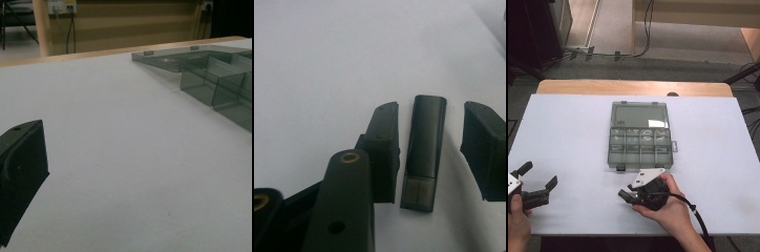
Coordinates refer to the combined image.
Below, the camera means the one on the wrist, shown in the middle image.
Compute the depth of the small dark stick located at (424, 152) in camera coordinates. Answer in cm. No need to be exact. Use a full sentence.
Looking through the camera, the small dark stick located at (424, 152) is about 12cm away.

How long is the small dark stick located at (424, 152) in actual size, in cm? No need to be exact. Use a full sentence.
The maximum extent of the small dark stick located at (424, 152) is roughly 6cm.

